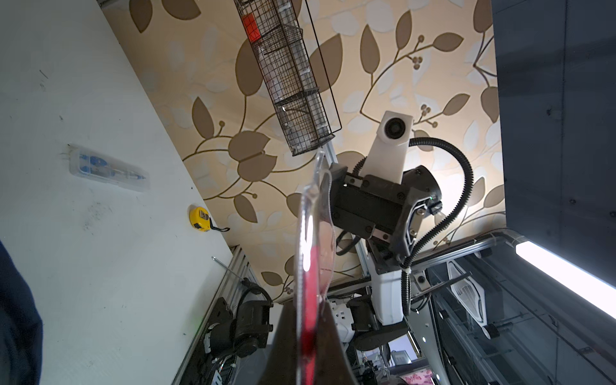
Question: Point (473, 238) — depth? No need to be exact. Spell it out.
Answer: seventy-eight centimetres

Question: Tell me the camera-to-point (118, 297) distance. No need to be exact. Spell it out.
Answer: thirty-four centimetres

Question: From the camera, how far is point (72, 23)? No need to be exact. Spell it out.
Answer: forty-one centimetres

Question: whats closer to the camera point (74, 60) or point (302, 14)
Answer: point (74, 60)

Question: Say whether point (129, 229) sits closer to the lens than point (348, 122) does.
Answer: yes

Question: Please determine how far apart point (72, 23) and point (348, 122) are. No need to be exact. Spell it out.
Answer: sixty-three centimetres

